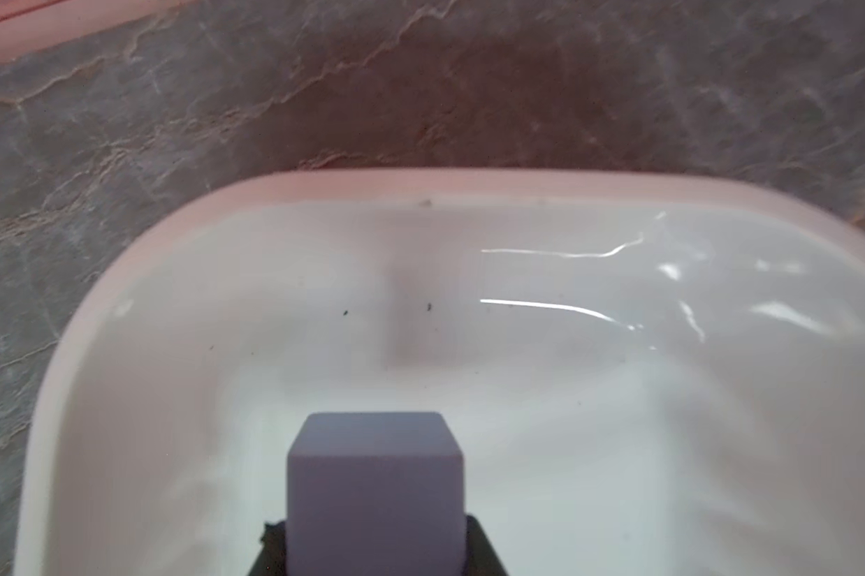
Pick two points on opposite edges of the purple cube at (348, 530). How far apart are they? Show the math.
True size ≈ 3.0 cm
Edge pixels: (286, 530), (464, 530)
Size in pixels = 464 - 286 = 178 px
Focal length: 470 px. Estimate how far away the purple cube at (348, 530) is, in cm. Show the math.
Depth = focal length * true size / size in pixels = 470 * 3.0 / 178 = 7.9 cm
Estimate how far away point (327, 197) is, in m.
0.085
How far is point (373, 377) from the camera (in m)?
0.145
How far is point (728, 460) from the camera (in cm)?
12.6
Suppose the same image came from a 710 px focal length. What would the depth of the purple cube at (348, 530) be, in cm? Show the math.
Depth = focal length * true size / size in pixels = 710 * 3.0 / 178 = 12.0 cm
